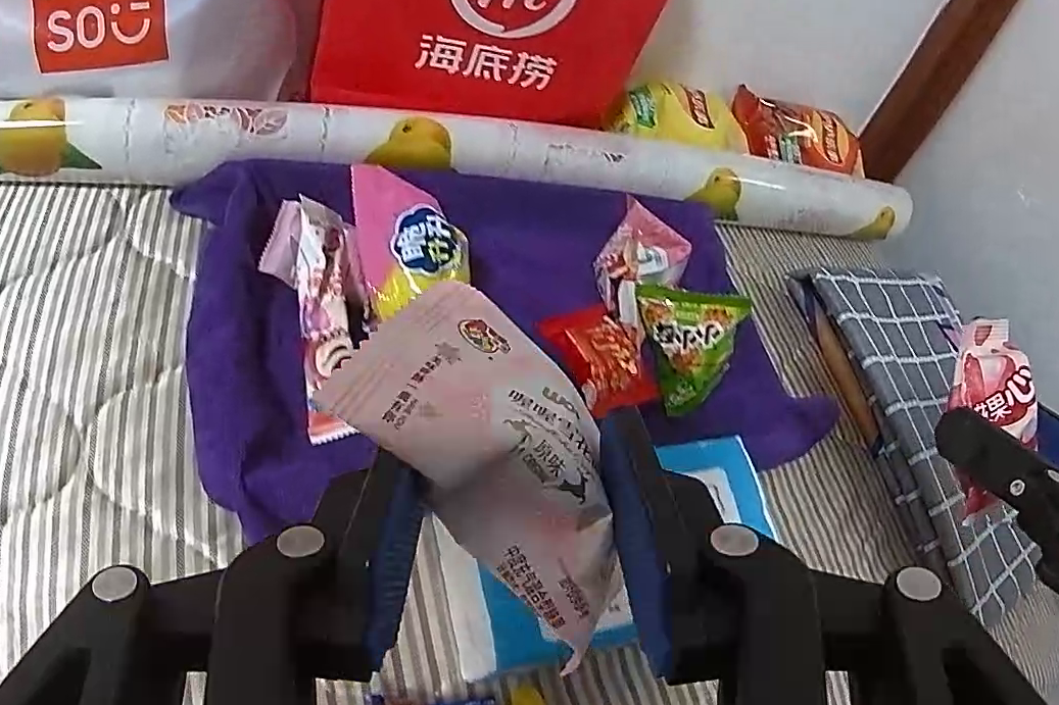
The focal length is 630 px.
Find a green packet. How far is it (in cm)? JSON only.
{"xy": [691, 325], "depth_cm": 36.1}
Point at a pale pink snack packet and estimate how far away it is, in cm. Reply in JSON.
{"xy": [993, 381], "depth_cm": 17.9}
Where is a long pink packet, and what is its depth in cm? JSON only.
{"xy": [448, 385], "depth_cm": 10.6}
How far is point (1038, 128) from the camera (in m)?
0.520
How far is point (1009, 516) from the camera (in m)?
0.382
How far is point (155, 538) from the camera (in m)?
0.231
